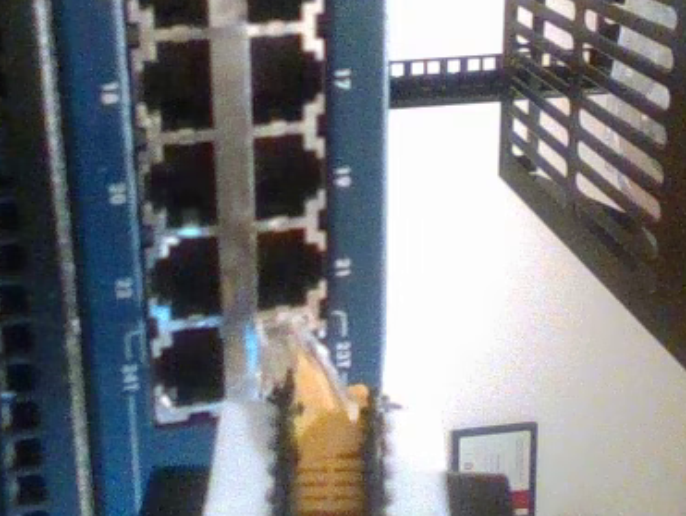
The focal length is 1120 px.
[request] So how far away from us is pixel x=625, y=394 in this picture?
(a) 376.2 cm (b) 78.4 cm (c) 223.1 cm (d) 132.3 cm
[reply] a
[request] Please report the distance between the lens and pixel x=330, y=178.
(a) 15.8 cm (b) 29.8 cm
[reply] a
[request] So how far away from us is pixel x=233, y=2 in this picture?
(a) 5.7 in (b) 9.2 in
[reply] a
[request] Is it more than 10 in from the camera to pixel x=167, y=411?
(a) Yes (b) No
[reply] b
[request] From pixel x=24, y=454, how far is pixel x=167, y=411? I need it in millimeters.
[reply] 22 mm
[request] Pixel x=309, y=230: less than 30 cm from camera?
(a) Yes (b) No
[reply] a
